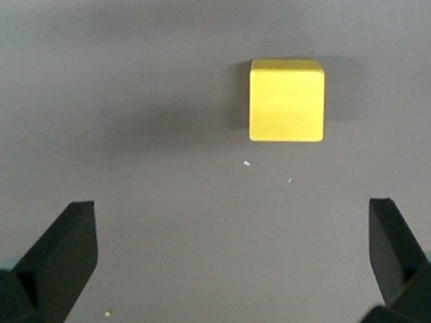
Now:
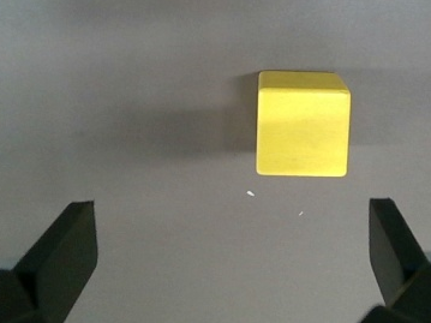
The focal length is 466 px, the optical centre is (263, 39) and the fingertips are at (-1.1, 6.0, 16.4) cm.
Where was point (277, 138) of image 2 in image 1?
[266, 110]
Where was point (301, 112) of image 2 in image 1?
[285, 88]
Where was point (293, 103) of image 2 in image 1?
[278, 81]
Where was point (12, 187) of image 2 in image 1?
[43, 171]
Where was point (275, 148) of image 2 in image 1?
[264, 118]
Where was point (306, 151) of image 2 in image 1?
[289, 120]
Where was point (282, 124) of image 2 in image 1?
[270, 98]
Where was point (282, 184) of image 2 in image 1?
[272, 151]
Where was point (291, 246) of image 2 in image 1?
[282, 208]
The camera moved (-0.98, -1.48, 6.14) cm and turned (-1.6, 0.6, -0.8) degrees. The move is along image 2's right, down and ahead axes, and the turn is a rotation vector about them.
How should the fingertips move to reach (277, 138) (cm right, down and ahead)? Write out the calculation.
Same point in image 1: (266, 110)
Lens distortion: small
Corrected for the turn = (266, 110) rotated by (1.6, -0.6, 0.8) degrees = (260, 97)
Shift in y = 97 − 138 = -41 px
Pixels from centre = 97 − 39 = 58 px
Depth = (focal length × move down − pixels from centre × move ahead) ÷ shift = (466 × (-1.48) − 58 × 6.14) ÷ (-41) = (-689.68 − 356.12) ÷ (-41) = -1045.8 ÷ (-41) = 25.5 cm
Right of the camera = (x − centre x) × depth ÷ focal length = (277 − 263) × 25.5 ÷ 466 = 0.8 cm
Down from the camera = (y − centre y) × depth ÷ focal length = (138 − 39) × 25.5 ÷ 466 = 5.4 cm
From the fingertips = (right, down, depth) − fingertips = (0.8, 5.4, 25.5) − (-1.1, 6.0, 16.4) = (1.9, -0.6, 9.1) cm
Is that point where the fingertips would close? no
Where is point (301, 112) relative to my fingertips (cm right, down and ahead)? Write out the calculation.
Same point in image 1: (285, 88)
Lens distortion: small
Corrected for the turn = (285, 88) rotated by (1.6, -0.6, 0.8) degrees = (279, 75)
Shift in y = 75 − 112 = -37 px
Pixels from centre = 75 − 39 = 36 px
Depth = (focal length × move down − pixels from centre × move ahead) ÷ shift = (466 × (-1.48) − 36 × 6.14) ÷ (-37) = (-689.68 − 221.04) ÷ (-37) = -910.72 ÷ (-37) = 24.6 cm
Right of the camera = (x − centre x) × depth ÷ focal length = (301 − 263) × 24.6 ÷ 466 = 2.0 cm
Down from the camera = (y − centre y) × depth ÷ focal length = (112 − 39) × 24.6 ÷ 466 = 3.9 cm
From the fingertips = (right, down, depth) − fingertips = (2.0, 3.9, 24.6) − (-1.1, 6.0, 16.4) = (3.1, -2.1, 8.2) cm
Is that point where the fingertips would close? no
